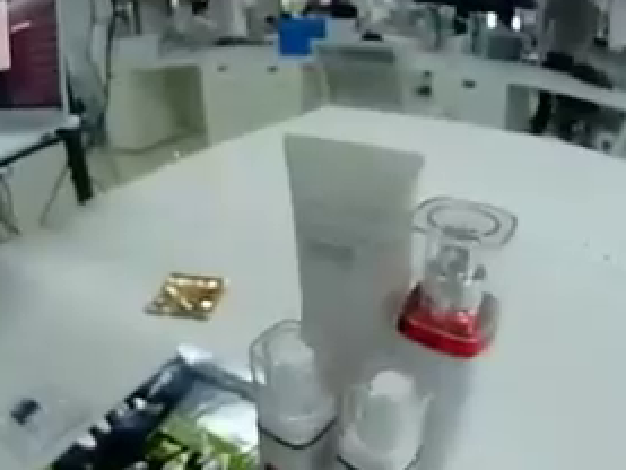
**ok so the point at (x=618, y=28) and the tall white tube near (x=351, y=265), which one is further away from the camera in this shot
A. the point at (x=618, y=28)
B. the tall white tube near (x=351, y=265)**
A. the point at (x=618, y=28)

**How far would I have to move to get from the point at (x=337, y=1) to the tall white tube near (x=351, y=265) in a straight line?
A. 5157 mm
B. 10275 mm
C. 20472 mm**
A. 5157 mm

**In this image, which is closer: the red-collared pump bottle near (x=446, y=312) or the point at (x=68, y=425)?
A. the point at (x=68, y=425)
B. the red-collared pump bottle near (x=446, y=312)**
B. the red-collared pump bottle near (x=446, y=312)

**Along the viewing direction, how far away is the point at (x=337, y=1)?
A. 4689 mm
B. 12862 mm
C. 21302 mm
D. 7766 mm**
A. 4689 mm

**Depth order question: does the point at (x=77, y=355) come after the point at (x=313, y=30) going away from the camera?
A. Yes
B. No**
B. No

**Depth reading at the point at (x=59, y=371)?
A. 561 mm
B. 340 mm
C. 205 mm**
B. 340 mm

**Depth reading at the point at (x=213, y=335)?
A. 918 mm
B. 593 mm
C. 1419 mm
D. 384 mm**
D. 384 mm

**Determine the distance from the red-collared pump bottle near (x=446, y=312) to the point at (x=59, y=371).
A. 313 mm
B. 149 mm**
A. 313 mm

